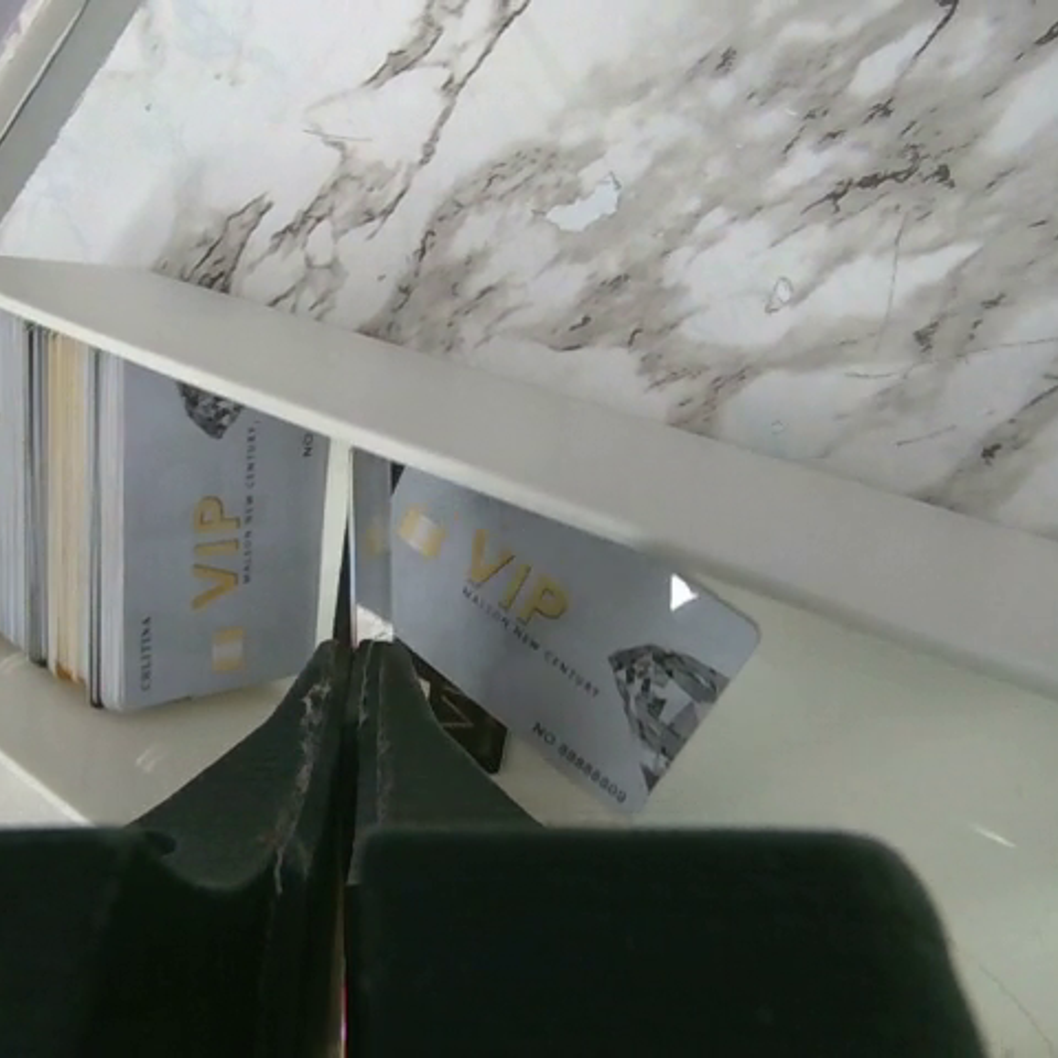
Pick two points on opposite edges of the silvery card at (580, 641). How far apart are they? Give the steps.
Real size ≈ 8.3 cm
Endpoints: (392, 508), (698, 725)
Size in pixels = √((698 − 392)² + (725 − 508)²) = 375 px
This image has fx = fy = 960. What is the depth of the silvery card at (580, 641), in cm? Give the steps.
Depth = focal length × real size / size in pixels = 960 × 8.3 / 375 = 21.2 cm
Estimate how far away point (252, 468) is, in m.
0.224
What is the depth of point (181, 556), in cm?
21.8
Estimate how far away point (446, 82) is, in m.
0.208
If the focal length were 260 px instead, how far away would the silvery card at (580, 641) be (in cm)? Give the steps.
Depth = focal length × real size / size in pixels = 260 × 8.3 / 375 = 5.8 cm
